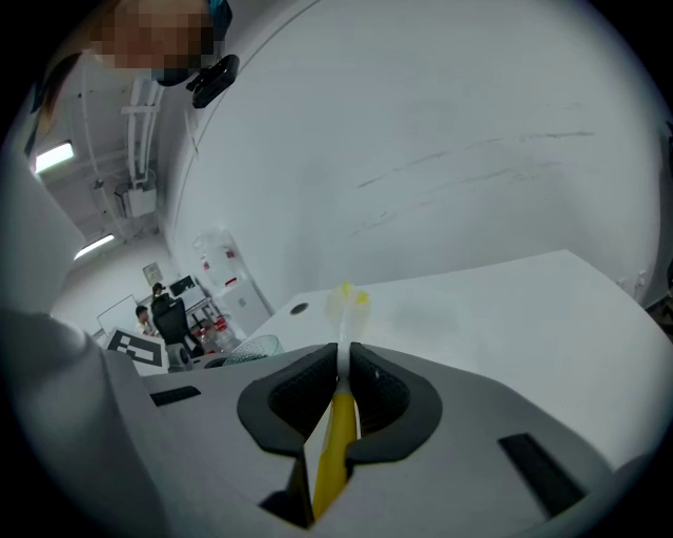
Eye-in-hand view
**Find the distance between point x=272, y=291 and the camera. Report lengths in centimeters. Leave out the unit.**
111.6

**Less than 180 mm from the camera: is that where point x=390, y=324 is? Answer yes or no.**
no

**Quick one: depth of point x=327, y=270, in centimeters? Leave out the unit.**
79.4

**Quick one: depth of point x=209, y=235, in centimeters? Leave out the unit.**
99.7

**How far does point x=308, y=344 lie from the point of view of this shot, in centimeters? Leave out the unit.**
32.7

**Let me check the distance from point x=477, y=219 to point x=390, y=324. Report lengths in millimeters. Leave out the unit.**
460

